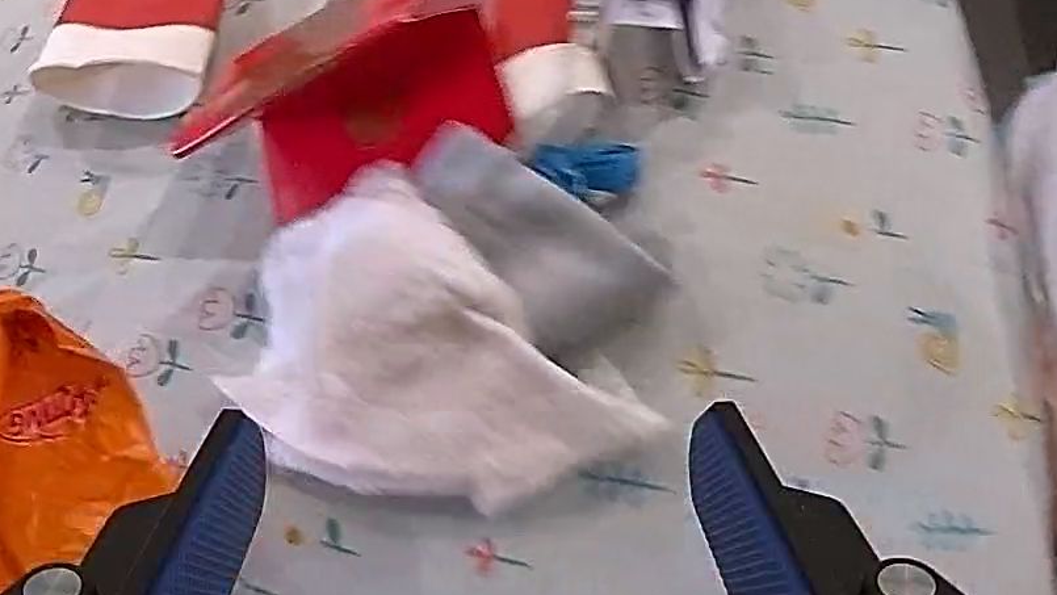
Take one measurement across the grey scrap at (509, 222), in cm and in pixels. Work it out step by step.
Real span ~ 7.1 cm
Edge pixels: (427, 147), (621, 326)
Apparent span = sqrt((621 - 427)**2 + (326 - 147)**2) = 264 px
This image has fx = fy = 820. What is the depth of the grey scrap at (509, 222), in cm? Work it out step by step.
Distance from the camera = focal length * real span / apparent span = 820 * 7.1 / 264 = 22.1 cm
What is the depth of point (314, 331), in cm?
20.2
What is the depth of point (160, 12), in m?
0.27
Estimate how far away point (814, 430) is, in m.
0.21
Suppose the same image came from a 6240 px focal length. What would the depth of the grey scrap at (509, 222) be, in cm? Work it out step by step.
Distance from the camera = focal length * real span / apparent span = 6240 * 7.1 / 264 = 167.8 cm
